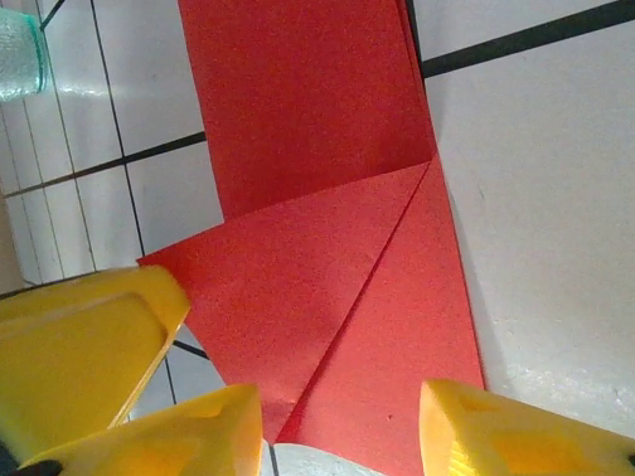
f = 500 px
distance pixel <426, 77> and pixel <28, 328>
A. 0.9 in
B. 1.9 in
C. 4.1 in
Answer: C
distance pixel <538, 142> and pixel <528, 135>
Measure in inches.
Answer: 0.1 in
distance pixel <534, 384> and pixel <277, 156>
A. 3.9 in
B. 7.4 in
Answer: A
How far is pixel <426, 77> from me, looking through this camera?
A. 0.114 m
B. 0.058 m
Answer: A
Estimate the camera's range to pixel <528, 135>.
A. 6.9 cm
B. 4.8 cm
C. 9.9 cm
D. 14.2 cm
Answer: C
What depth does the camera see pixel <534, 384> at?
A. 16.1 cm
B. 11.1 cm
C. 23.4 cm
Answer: B
